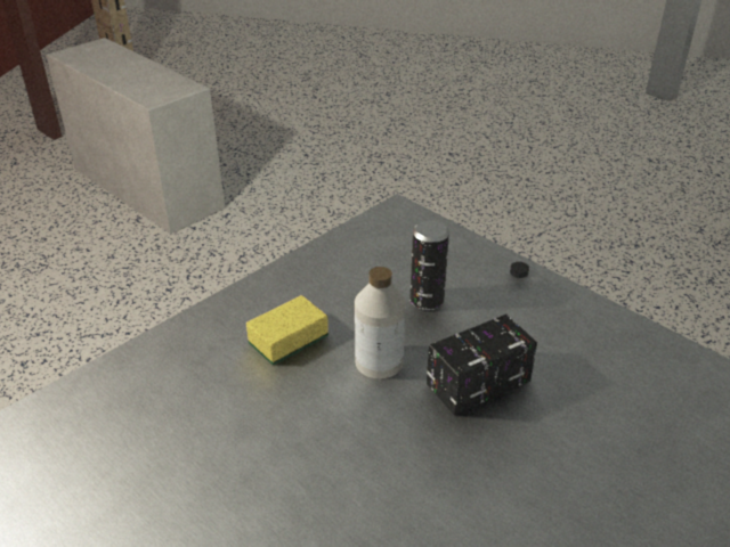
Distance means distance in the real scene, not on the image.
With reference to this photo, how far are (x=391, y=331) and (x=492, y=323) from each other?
0.141 metres

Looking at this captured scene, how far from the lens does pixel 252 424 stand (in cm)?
102.2

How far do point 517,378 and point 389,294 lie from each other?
21.2 centimetres

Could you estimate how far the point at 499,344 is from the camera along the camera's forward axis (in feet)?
3.389

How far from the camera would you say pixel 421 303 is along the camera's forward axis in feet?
3.921

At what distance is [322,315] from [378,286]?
5.91 inches

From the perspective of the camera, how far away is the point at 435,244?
3.697 feet

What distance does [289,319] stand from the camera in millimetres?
1127

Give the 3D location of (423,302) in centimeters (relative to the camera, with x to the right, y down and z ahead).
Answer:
(8.9, 4.4, 119.2)

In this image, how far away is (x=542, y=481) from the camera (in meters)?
0.946

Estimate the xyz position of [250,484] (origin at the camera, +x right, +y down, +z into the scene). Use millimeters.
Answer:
(-136, 252, 946)

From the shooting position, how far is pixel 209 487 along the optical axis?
37.14 inches

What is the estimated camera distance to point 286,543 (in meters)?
0.882

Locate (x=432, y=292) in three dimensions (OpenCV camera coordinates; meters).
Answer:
(0.102, 0.028, 1.180)

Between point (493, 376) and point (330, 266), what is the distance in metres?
0.379

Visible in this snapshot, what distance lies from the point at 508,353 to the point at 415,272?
0.214 metres

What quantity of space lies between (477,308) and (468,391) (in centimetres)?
21.9

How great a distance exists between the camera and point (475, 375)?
100.6 cm
